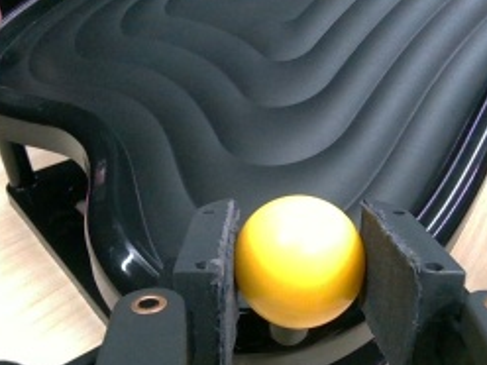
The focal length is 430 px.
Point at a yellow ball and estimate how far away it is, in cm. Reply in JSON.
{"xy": [299, 260], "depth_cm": 8.8}
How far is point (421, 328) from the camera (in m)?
0.074
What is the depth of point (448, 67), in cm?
17.2
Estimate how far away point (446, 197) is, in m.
0.144
